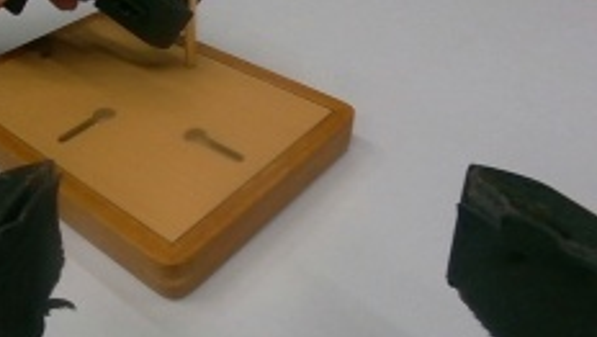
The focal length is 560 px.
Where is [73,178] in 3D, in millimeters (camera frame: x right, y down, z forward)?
(-87, 4, 207)

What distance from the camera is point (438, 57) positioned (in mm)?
342

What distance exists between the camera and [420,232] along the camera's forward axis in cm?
23.3

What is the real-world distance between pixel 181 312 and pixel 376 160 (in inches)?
4.64

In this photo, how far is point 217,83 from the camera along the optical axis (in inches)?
10.41

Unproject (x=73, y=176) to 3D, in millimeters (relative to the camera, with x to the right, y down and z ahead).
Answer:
(-88, 3, 207)

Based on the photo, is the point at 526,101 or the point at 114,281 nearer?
the point at 114,281

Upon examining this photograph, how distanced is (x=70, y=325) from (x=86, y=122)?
93mm

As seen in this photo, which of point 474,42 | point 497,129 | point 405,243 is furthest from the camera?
point 474,42

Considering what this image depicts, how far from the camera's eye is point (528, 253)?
86 millimetres

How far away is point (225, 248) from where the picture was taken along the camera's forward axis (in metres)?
0.203

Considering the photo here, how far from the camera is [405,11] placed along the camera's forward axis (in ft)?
1.273

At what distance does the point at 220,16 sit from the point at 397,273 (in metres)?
0.225

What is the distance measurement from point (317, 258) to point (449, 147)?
9.7 cm

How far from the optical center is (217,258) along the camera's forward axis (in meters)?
0.202

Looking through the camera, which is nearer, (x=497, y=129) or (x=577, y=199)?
(x=577, y=199)

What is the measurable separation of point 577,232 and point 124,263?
0.156m

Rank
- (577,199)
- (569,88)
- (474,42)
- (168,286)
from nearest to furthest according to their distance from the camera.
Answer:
(168,286), (577,199), (569,88), (474,42)

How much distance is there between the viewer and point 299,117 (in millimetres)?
248

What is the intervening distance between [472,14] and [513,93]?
9.5 centimetres

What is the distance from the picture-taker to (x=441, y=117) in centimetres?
29.5

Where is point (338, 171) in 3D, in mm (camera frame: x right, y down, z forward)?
(17, 1, 258)

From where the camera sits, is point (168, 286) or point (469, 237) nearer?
point (469, 237)
